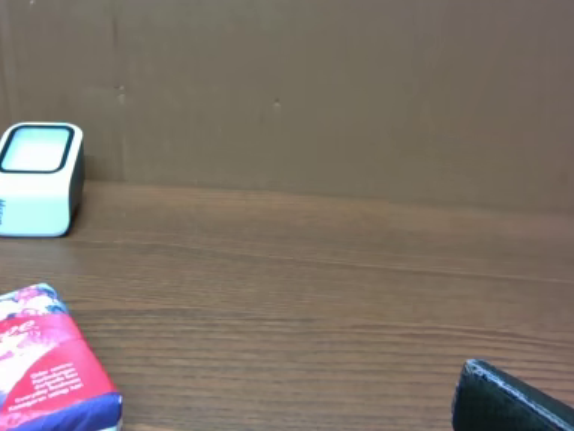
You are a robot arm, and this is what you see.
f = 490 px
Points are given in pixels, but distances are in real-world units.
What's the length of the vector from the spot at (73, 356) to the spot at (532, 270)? around 0.456 m
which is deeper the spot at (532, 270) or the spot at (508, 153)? the spot at (508, 153)
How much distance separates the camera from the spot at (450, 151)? around 0.639 m
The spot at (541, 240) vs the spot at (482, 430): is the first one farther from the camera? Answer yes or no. yes
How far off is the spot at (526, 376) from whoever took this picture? around 0.385 m
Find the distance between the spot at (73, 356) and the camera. around 0.263 m
